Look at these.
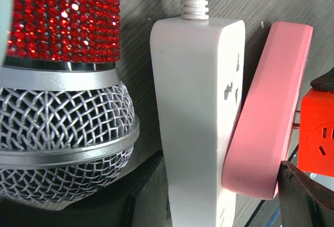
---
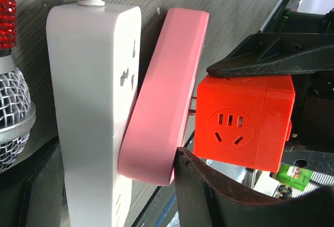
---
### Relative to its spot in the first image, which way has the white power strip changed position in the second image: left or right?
left

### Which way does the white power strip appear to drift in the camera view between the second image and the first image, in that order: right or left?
right

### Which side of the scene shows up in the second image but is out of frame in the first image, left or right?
right

